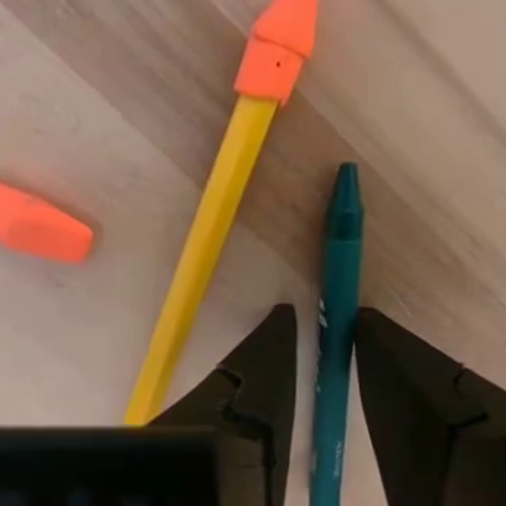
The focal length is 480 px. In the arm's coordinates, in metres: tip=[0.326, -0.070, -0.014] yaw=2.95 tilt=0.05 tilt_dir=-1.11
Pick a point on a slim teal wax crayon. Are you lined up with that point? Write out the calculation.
Slim teal wax crayon: at (330, 330)
Where the gripper would land: (330, 327)
Error right in the image ~ 0.000 m
Error up in the image ~ 0.005 m
Image right, in the arm's axes = (cos(yaw), sin(yaw)) = (cos(2.95), sin(2.95)) = (-0.982, 0.190)
Image up, in the arm's axes = (-sin(yaw), cos(yaw)) = (-0.190, -0.982)
Move = error right * image right + error up * image up = 0.000 * (-0.982, 0.190) + 0.005 * (-0.190, -0.982) = (-0.001, -0.005) m
New position = tip + move = (0.326, -0.070) + (-0.001, -0.005) = (0.325, -0.075) m
Distance to move = sqrt((-0.001)**2 + (-0.005)**2) = 0.005 m
Lined up (within 0.02 m)? 0.005 < 0.02, so yes
